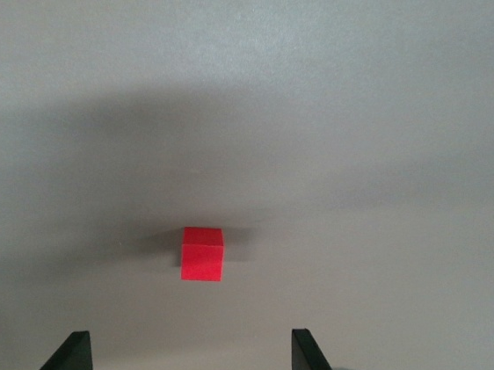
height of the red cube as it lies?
3.4 cm.
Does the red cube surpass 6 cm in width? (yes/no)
No.
